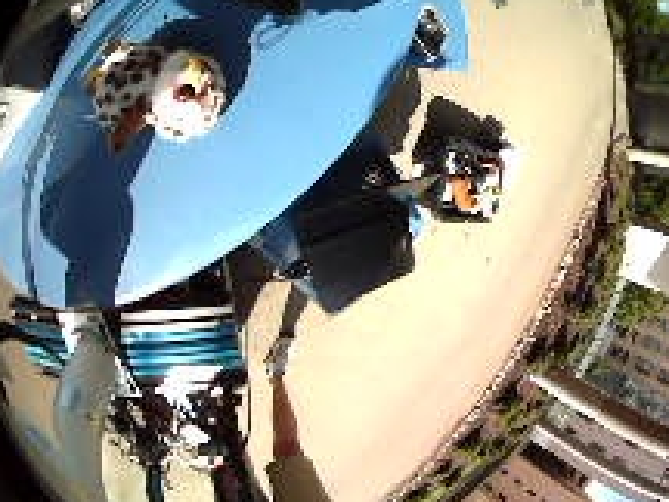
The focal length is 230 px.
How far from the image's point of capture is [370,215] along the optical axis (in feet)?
2.22

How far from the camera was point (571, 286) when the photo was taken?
312.1 cm

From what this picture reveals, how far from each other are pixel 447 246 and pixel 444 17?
138.2 centimetres

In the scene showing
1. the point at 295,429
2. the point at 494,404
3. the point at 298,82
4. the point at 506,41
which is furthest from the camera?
the point at 494,404

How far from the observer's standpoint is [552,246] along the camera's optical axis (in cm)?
242.1

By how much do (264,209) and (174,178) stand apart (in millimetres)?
119

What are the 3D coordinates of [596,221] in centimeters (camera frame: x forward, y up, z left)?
(292.5, 48.3, -545.1)

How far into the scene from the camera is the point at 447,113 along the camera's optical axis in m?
1.15

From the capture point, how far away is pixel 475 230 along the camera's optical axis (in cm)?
160.1

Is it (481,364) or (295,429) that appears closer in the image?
(295,429)

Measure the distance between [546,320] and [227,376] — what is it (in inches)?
195.59

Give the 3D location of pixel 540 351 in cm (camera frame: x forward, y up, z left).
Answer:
(327.0, -214.6, -388.9)

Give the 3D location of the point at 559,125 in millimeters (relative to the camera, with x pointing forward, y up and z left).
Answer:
(1656, 1452, -2563)

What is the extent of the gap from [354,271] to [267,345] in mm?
850

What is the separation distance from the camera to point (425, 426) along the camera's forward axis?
2.60 metres

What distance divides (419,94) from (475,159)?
0.48 metres

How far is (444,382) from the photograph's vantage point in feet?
7.50

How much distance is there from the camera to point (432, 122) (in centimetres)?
113.5

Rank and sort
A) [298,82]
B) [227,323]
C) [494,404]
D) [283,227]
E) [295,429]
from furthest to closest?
[494,404]
[295,429]
[283,227]
[227,323]
[298,82]

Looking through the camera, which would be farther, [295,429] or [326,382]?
[326,382]

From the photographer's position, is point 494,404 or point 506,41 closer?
point 506,41

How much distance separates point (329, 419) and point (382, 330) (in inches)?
37.62

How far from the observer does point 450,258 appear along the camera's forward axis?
159.2cm
